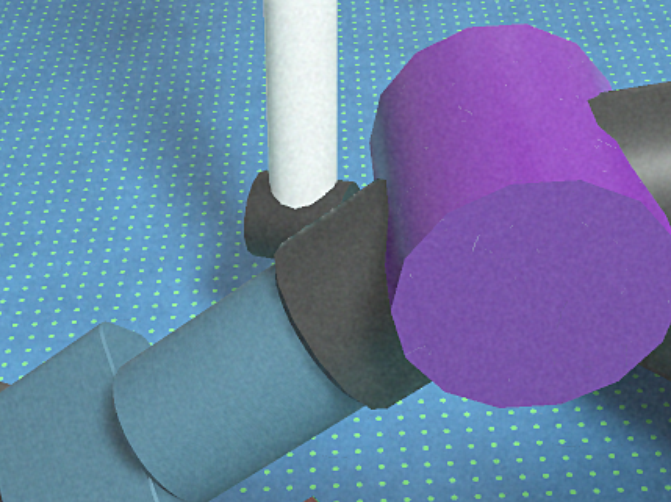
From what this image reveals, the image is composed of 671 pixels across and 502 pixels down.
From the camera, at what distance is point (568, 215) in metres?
0.359

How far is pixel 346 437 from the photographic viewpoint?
949 millimetres

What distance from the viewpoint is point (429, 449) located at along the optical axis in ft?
3.068

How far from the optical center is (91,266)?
1.131 meters

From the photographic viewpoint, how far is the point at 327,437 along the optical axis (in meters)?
0.950

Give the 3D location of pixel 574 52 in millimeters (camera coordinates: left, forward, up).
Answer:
(-77, 423, 64)

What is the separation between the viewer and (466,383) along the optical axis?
1.293ft

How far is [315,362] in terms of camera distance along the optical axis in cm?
40.7

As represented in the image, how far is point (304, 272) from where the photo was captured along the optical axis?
40.6 cm

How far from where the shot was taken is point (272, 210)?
92.5 cm
